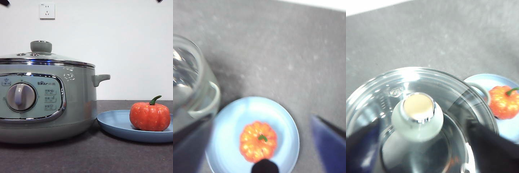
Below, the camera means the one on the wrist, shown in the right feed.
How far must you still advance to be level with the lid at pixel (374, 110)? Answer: 17.1 centimetres
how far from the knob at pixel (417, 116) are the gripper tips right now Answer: 8.0 centimetres
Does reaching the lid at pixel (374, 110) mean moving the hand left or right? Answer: left
